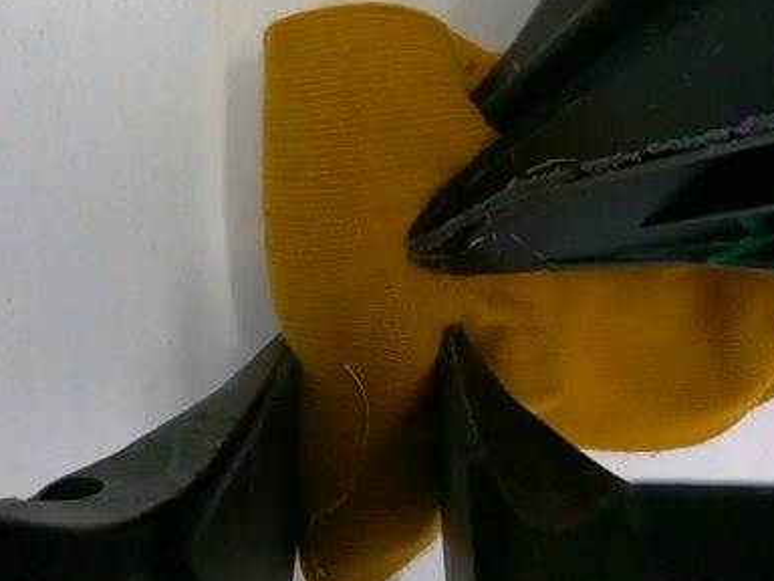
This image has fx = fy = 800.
the fabric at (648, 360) camera range - 16.3 cm
the fabric offset from gripper (L/R) - 5.6 cm to the right
